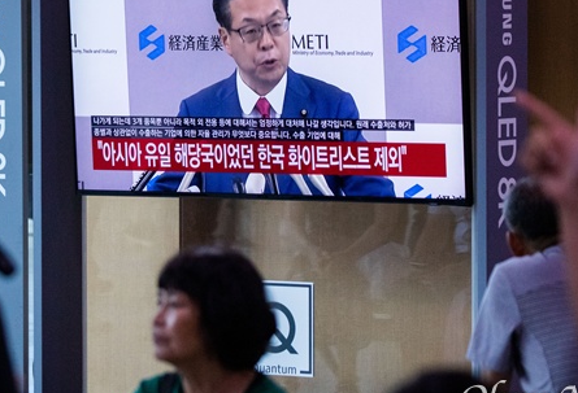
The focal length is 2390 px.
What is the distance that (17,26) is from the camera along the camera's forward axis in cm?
1011

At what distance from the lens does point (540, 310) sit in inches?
213

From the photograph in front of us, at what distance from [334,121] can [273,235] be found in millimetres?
1135

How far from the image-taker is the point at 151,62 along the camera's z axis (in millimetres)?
9704

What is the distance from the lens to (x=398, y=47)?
9.15 metres

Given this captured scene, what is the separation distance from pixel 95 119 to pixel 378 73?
1.35 meters

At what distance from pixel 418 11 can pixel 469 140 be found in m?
0.53

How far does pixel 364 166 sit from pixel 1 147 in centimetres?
174

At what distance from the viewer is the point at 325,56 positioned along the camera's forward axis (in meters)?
9.29

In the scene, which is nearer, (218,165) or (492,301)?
(492,301)

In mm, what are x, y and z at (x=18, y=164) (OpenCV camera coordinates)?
(-1150, -138, 10177)

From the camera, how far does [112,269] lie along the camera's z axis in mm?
10649

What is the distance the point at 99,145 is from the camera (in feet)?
32.6

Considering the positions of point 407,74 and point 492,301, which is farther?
point 407,74

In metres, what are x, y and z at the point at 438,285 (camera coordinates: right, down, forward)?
(0.62, 0.37, 9.93)

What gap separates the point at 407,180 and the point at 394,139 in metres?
0.17

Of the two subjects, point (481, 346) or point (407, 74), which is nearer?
point (481, 346)

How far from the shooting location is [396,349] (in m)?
10.1

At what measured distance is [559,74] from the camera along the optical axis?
9.65m

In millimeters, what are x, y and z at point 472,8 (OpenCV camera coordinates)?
(708, -728, 9240)

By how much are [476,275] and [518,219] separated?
3.36m
